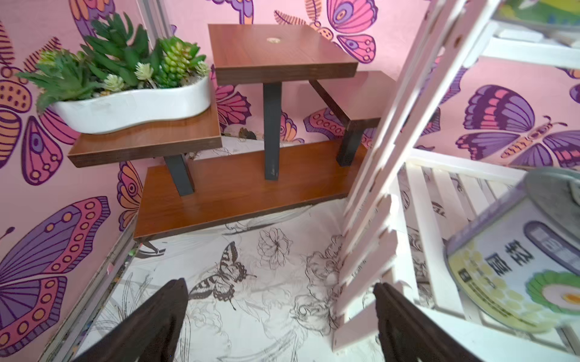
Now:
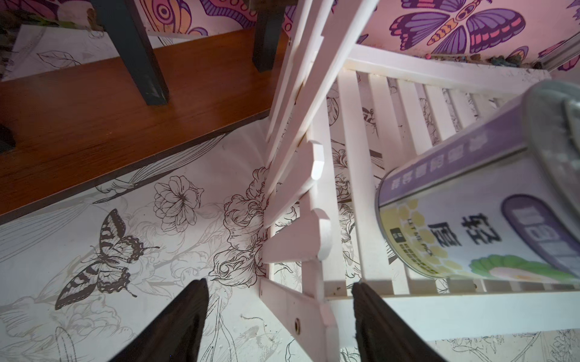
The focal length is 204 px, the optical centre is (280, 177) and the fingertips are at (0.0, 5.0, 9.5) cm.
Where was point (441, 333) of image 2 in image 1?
out of view
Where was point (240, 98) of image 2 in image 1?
[326, 182]
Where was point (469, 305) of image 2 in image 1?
out of view
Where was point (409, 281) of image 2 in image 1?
[484, 323]
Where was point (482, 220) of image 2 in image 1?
[517, 245]
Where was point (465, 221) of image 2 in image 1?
[507, 249]
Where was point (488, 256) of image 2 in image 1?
[533, 276]
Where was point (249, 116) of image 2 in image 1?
[331, 194]
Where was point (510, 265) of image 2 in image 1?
[552, 281]
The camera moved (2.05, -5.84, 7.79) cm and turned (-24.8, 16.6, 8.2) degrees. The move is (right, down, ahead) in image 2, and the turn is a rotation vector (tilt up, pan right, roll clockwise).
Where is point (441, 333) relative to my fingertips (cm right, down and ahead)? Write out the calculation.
Same point in image 1: out of view, so can't triangulate
Estimated depth ≈ 11.2 cm
Right of the camera ≈ 8.9 cm
Down from the camera ≈ 8.1 cm
Offset = (right, down, depth) - fingertips = (8.9, 8.1, 11.2) - (0.0, 5.0, 9.5) = (8.9, 3.1, 1.7) cm
Between the fingers? no
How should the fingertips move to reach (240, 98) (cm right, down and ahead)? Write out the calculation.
Same point in image 1: (326, 182)
Lens distortion: small
Corrected for the turn = (326, 182) rotated by (24.8, -16.6, -8.2) degrees = (260, 86)
Disparity in x = 260 - 240 = 20 px
Pixels from centre = 260 - 280 = -20 px
Depth = (focal length × move right - pixels from centre × move ahead) / disparity = (204 × 2.05 - (-20) × 7.79) / 20 = (418.2 - (-155.8)) / 20 = 574 / 20 = 28.7 cm
Right of the camera ≈ -5.6 cm
Down from the camera ≈ -10.5 cm
Offset = (right, down, depth) - fingertips = (-5.6, -10.5, 28.7) - (0.0, 5.0, 9.5) = (-5.6, -15.5, 19.2) cm
Between the fingers? no
